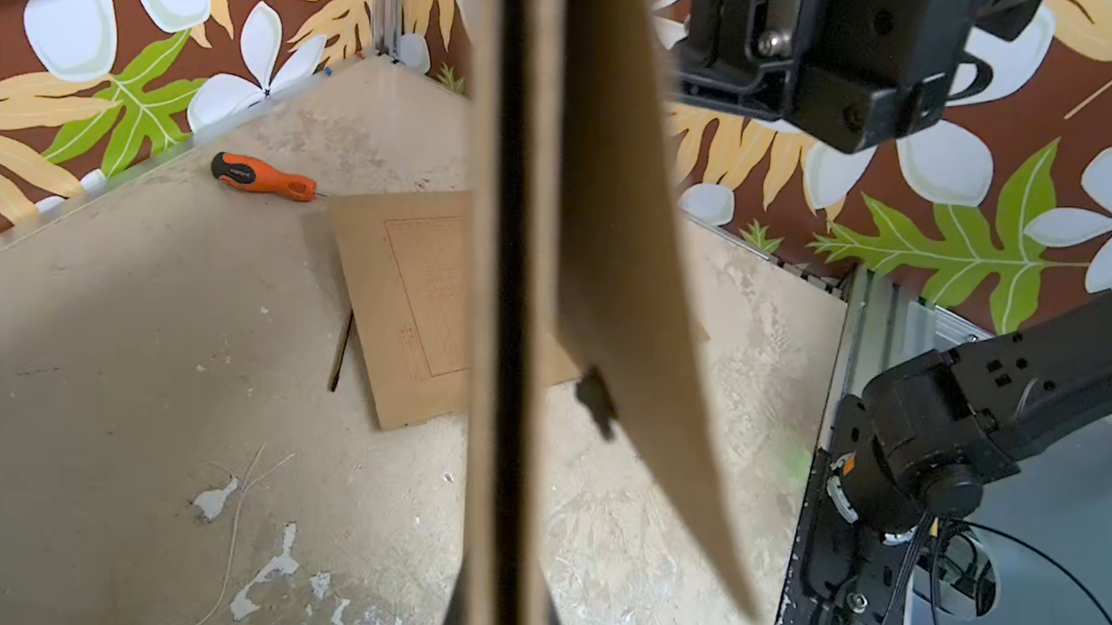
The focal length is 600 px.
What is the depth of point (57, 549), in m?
0.390
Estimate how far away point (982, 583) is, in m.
0.474
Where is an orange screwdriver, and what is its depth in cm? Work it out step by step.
Pixel: (242, 171)
Opposite edges: (211, 165), (317, 191)
Size in pixels = √((317 - 211)² + (191 - 165)²) = 109 px
Physical size ≈ 11.1 cm
Depth = focal length × physical size / size in pixels = 600 × 11.1 / 109 = 61.1 cm
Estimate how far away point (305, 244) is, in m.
0.606
